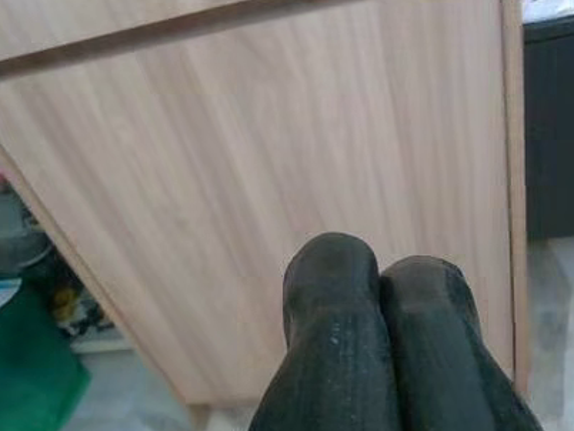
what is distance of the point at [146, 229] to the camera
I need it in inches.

28.7

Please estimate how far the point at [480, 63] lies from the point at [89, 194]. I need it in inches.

18.4

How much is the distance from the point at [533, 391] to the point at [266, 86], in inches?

26.6

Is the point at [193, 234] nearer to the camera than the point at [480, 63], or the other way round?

point at [480, 63]

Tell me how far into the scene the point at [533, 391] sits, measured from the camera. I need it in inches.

35.2

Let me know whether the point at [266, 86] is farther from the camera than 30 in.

No

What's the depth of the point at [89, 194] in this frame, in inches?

27.7

